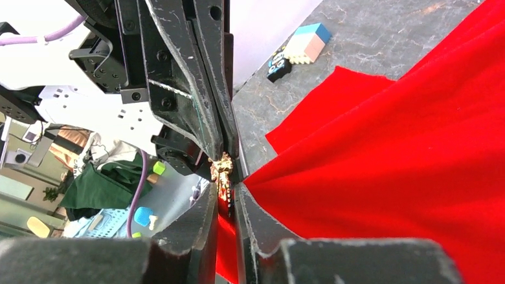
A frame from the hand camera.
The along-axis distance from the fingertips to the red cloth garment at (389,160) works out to 7.5 centimeters.
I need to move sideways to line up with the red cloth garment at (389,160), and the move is 14.6 centimeters to the right.
